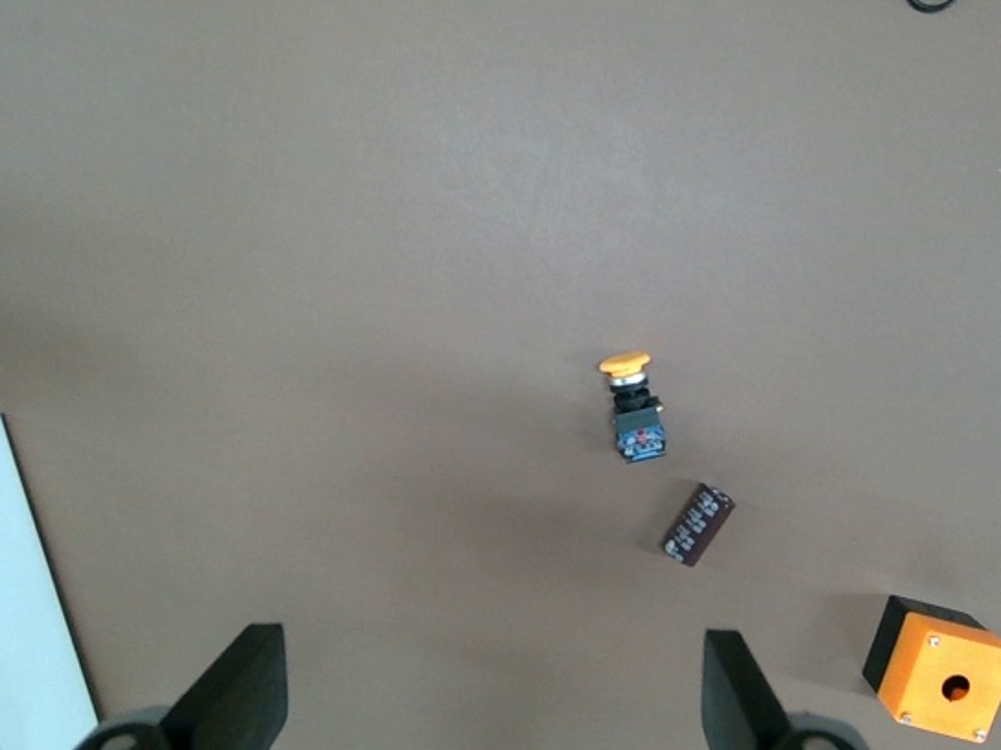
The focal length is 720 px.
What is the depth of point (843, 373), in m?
0.562
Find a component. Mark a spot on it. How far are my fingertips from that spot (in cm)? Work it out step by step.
Where the fingertips would meet: at (501, 647), depth ≈ 16.4 cm
Component: at (939, 669), depth ≈ 53.4 cm
Ahead = object depth − fingertip depth = 53.4 − 16.4 = 37.0 cm
Right of the fingertips ≈ 30.6 cm
Down from the fingertips ≈ 15.3 cm
Total distance = √(ahead² + right² + down²) = √(37.0² + 30.6² + 15.3²) = 50.4 cm
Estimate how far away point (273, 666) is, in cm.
14.6
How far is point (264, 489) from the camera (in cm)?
58.6
